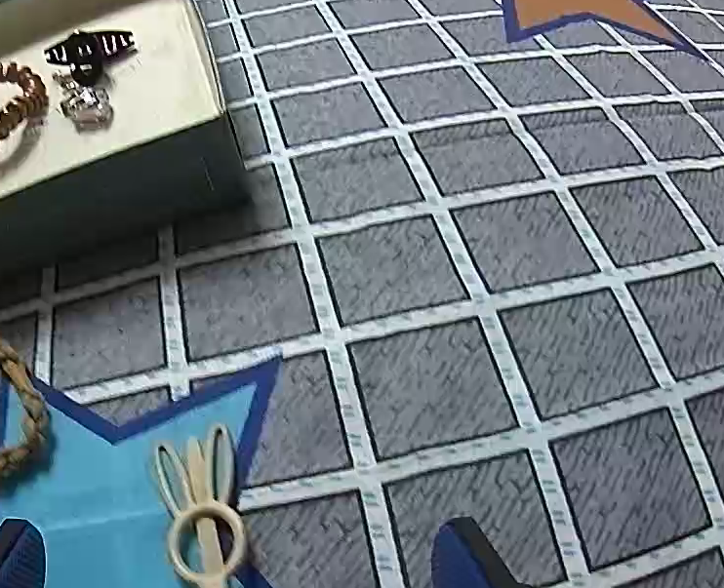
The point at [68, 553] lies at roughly 126 mm from the camera.
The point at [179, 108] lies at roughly 226 mm from the camera.
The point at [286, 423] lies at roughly 146 mm from the camera.
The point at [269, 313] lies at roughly 166 mm from the camera.
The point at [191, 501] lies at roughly 132 mm from the camera.
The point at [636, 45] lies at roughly 246 mm from the camera.
